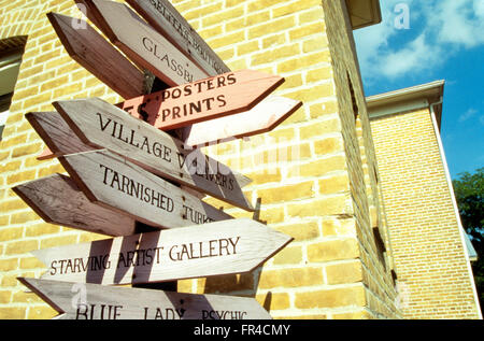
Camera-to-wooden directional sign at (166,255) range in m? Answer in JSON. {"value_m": 1.06}
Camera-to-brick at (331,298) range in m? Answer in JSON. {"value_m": 1.40}
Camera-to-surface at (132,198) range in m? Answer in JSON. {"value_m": 1.04}
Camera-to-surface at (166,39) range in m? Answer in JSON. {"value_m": 1.28}
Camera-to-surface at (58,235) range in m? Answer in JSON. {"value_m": 1.89}
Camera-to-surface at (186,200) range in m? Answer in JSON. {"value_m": 1.19}
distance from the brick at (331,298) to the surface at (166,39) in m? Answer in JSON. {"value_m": 0.90}
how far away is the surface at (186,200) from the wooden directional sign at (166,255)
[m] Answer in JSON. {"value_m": 0.18}
